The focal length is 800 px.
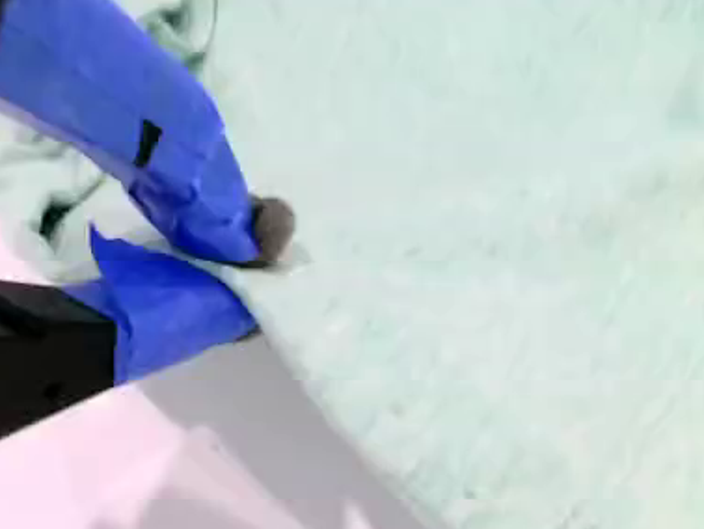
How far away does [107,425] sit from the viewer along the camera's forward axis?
0.183 m

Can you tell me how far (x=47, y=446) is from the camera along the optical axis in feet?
0.608

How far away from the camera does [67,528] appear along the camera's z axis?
0.575 ft

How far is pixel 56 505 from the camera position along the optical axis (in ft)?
0.585
